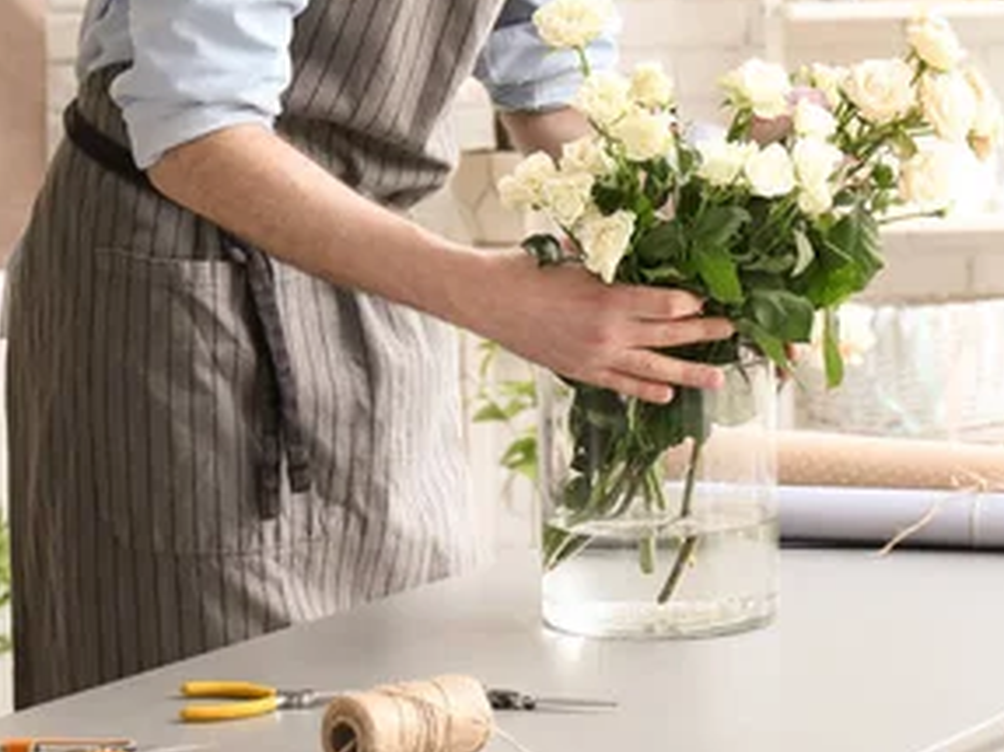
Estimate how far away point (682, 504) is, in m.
1.933
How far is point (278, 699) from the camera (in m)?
1.772
